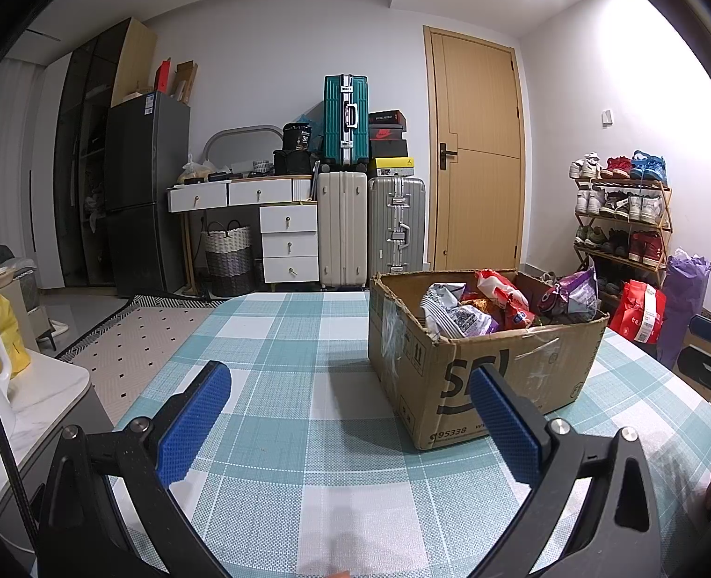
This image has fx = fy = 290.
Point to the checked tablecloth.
(311, 408)

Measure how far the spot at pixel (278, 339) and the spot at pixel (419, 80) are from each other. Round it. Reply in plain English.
The Euclidean distance from the spot at pixel (278, 339) to the spot at pixel (419, 80) measures 2.8 m.

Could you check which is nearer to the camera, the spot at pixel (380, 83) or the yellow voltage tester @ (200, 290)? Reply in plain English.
I don't see any yellow voltage tester in this image.

